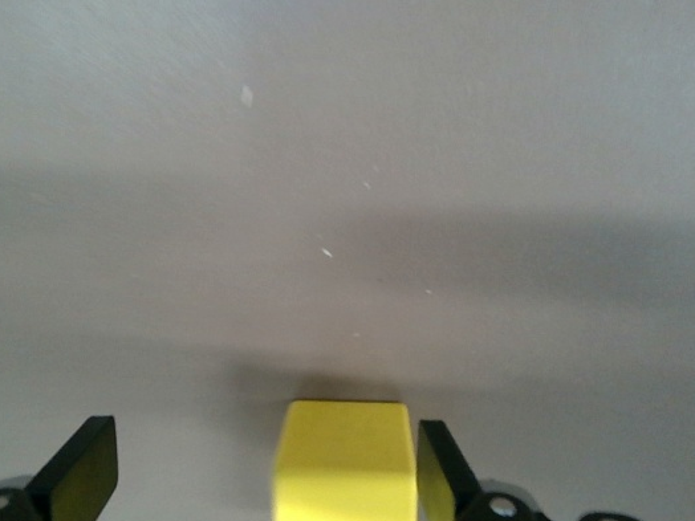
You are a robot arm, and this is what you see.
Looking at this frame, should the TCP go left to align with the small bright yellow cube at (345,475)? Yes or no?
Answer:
no
